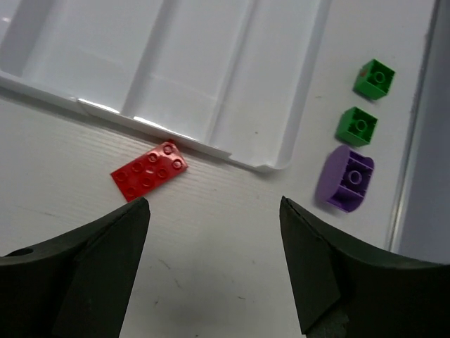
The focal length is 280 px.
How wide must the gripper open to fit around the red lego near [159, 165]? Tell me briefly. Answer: Roughly 3.2 centimeters.
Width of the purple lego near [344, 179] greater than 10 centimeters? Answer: Nope.
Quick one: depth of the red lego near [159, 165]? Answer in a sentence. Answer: The depth is 25.4 centimeters.
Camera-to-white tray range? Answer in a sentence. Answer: That's 28.8 centimeters.
